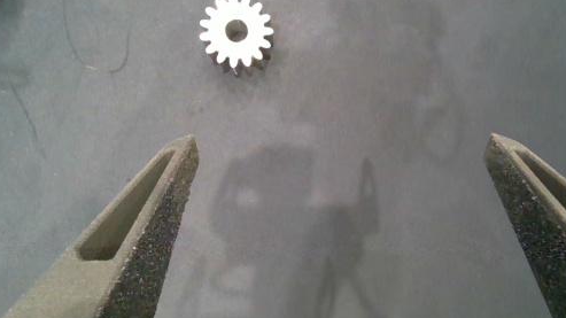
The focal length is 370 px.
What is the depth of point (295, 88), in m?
0.29
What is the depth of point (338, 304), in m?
0.30
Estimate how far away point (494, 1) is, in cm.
29.7
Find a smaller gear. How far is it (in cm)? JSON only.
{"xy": [237, 37], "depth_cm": 27.6}
